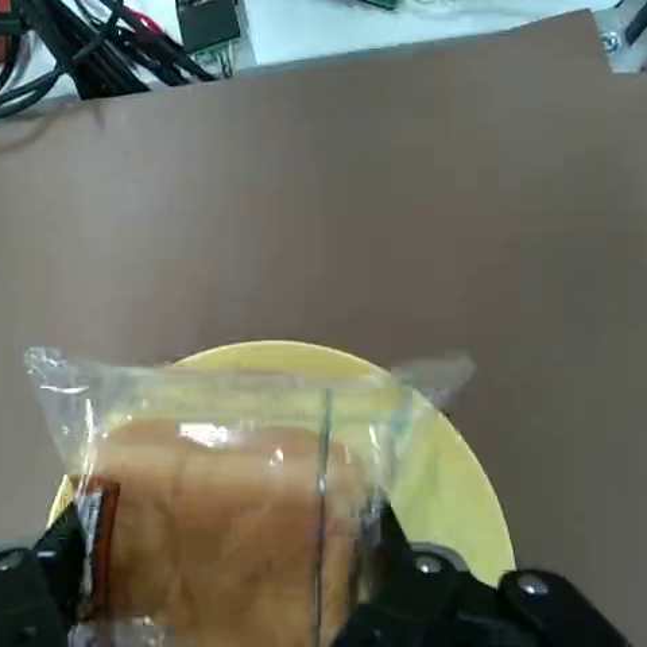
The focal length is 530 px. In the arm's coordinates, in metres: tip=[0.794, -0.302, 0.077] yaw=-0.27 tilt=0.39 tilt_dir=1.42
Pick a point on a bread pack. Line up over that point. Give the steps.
Bread pack: pixel (221, 512)
Spot straight below the gripper: (236, 500)
Gap right in the picture ≈ 0.000 m
Gap up in the picture ≈ -0.002 m
Picture right, in the arm's axes = (cos(yaw), sin(yaw)) = (cos(-0.27), sin(-0.27)) = (0.964, -0.267)
Picture up, in the arm's axes = (-sin(yaw), cos(yaw)) = (0.267, 0.964)
Move = gap right * picture right + gap up * picture up = 0.000 * (0.964, -0.267) + (-0.002) * (0.267, 0.964) = (-0.001, -0.002) m
New position = tip + move = (0.794, -0.302) + (-0.001, -0.002) = (0.793, -0.304) m
Length of the move = sqrt((-0.001)^2 + (-0.002)^2) = 0.002 m
Lined up before moving (within 0.02 m)? 0.002 < 0.02, so yes
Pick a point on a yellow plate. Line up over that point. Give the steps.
Yellow plate: pixel (449, 472)
Spot straight below the gripper: (236, 500)
Gap right in the picture ≈ 0.081 m
Gap up in the picture ≈ 0.008 m
Picture right, in the arm's axes = (cos(yaw), sin(yaw)) = (cos(-0.27), sin(-0.27)) = (0.964, -0.267)
Picture up, in the arm's axes = (-sin(yaw), cos(yaw)) = (0.267, 0.964)
Move = gap right * picture right + gap up * picture up = 0.081 * (0.964, -0.267) + 0.008 * (0.267, 0.964) = (0.080, -0.014) m
New position = tip + move = (0.794, -0.302) + (0.080, -0.014) = (0.874, -0.316) m
Length of the move = sqrt(0.080^2 + (-0.014)^2) = 0.081 m
Lined up before moving (within 0.02 m)? 0.081 >= 0.02, so no
